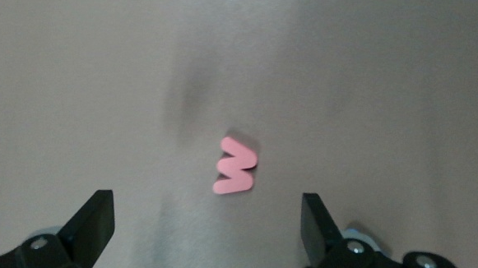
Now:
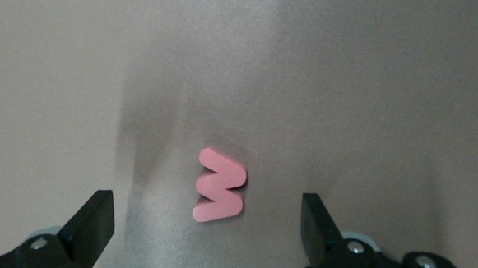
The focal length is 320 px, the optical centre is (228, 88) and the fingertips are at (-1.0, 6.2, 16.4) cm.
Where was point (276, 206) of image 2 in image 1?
[280, 185]
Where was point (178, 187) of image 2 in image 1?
[201, 166]
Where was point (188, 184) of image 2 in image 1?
[210, 164]
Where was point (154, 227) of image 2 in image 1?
[181, 197]
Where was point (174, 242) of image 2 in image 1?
[197, 209]
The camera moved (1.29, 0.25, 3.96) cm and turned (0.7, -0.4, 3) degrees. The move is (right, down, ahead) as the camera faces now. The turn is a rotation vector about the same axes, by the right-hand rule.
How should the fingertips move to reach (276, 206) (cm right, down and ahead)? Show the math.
Same point in image 1: (280, 185)
Lens distortion: small
With the camera's turn undone = (280, 185) rotated by (-0.7, 0.4, -3) degrees = (288, 186)
Parallax in y = 186 − 206 = -20 px
Pixels from centre = 186 − 88 = 98 px
Depth = (focal length × move down − pixels from centre × move ahead) ÷ parallax = (320 × 0.25 − 98 × 3.96) ÷ (-20) = (80 − 388.08) ÷ (-20) = -308.08 ÷ (-20) = 15.4 cm
Right of the camera = (x − centre x) × depth ÷ focal length = (276 − 228) × 15.4 ÷ 320 = 2.3 cm
Down from the camera = (y − centre y) × depth ÷ focal length = (206 − 88) × 15.4 ÷ 320 = 5.7 cm
From the fingertips = (right, down, depth) − fingertips = (2.3, 5.7, 15.4) − (-1.0, 6.2, 16.4) = (3.3, -0.5, -1.0) cm
Would the fingertips close on that exact spot? maybe
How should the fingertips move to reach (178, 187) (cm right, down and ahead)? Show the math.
Same point in image 1: (201, 166)
Lens distortion: small
With the camera's turn undone = (201, 166) rotated by (-0.7, 0.4, -3) degrees = (207, 171)
Parallax in x = 207 − 178 = 29 px
Pixels from centre = 207 − 228 = -21 px
Depth = (focal length × move right − pixels from centre × move ahead) ÷ parallax = (320 × 1.29 − (-21) × 3.96) ÷ 29 = (412.8 − (-83.16)) ÷ 29 = 495.96 ÷ 29 = 17.1 cm
Right of the camera = (x − centre x) × depth ÷ focal length = (178 − 228) × 17.1 ÷ 320 = -2.7 cm
Down from the camera = (y − centre y) × depth ÷ focal length = (187 − 88) × 17.1 ÷ 320 = 5.3 cm
From the fingertips = (right, down, depth) − fingertips = (-2.7, 5.3, 17.1) − (-1.0, 6.2, 16.4) = (-1.7, -0.9, 0.7) cm
Would the fingertips close on that exact spot? maybe
